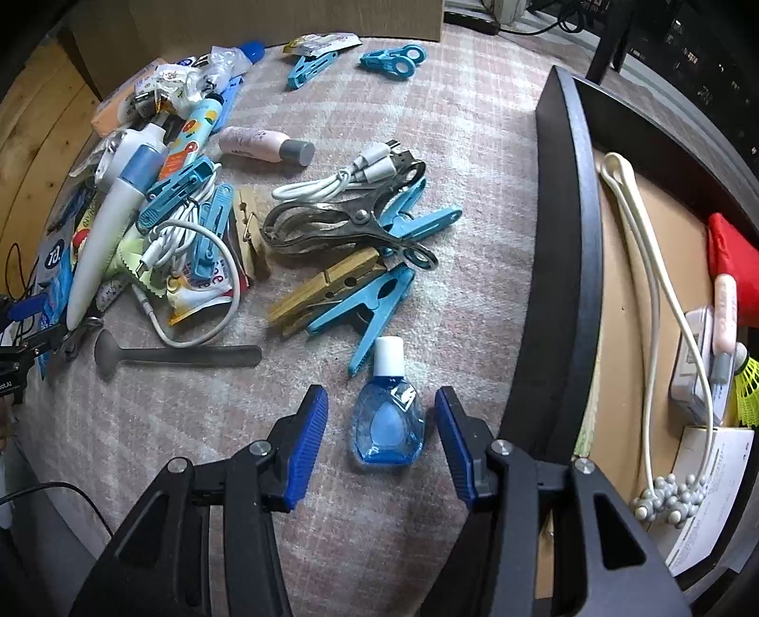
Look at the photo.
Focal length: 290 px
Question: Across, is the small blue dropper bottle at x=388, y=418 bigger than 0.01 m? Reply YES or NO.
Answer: YES.

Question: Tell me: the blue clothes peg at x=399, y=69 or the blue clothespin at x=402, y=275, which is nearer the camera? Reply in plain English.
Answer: Of the two, the blue clothes peg at x=399, y=69 and the blue clothespin at x=402, y=275, the one nearest the camera is the blue clothespin.

